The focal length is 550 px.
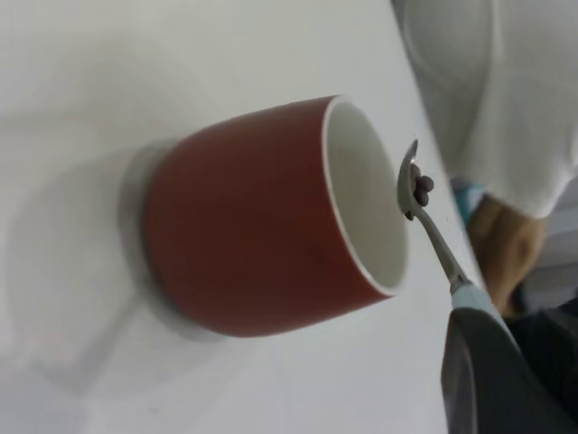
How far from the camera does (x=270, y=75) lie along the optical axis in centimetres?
35.5

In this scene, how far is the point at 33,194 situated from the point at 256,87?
0.579 feet

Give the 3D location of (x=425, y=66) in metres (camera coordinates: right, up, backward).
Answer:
(0.172, 0.207, -0.734)

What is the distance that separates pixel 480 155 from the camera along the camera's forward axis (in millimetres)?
759

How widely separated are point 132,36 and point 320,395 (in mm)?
210

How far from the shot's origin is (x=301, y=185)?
18.1 cm

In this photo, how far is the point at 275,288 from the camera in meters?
0.196

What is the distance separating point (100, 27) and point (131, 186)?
0.225 feet

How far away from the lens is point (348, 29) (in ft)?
1.660

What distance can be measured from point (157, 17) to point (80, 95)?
7.4cm

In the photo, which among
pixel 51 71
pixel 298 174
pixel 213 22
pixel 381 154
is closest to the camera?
pixel 298 174

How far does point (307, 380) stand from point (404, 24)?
55.1 cm

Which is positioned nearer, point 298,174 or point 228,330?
point 298,174

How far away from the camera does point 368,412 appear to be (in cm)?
35.8

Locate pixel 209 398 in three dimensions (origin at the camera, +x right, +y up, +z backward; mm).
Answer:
(-37, -74, -236)

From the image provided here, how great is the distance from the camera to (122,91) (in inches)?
9.26

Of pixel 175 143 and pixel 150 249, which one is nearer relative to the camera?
pixel 150 249

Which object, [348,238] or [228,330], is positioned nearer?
[348,238]

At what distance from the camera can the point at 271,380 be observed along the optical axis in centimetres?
27.7

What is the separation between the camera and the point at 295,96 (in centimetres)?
38.0

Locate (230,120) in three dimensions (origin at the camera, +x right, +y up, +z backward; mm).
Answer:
(-25, 40, -215)

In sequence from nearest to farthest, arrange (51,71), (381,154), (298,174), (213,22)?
(298,174) < (51,71) < (381,154) < (213,22)

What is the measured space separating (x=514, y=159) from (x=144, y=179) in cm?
63.1
